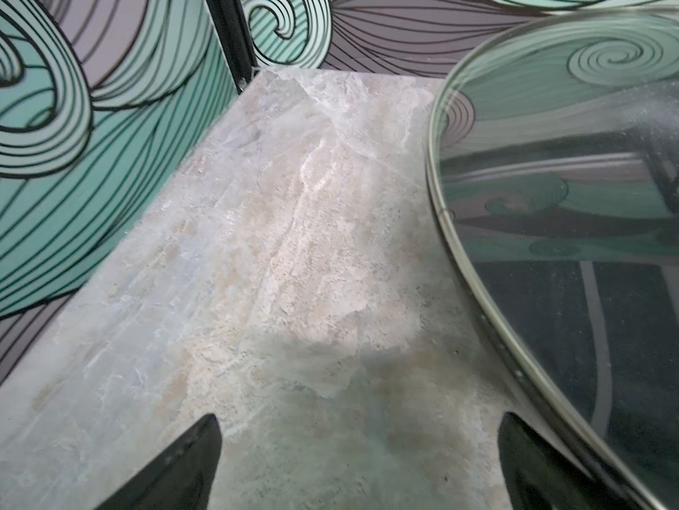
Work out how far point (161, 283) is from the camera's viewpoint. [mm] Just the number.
214
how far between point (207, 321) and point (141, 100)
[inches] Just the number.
9.5
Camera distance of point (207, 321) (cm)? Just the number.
19.0
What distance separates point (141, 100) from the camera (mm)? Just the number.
299
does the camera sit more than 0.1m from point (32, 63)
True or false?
true
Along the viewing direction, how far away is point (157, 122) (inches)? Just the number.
12.5
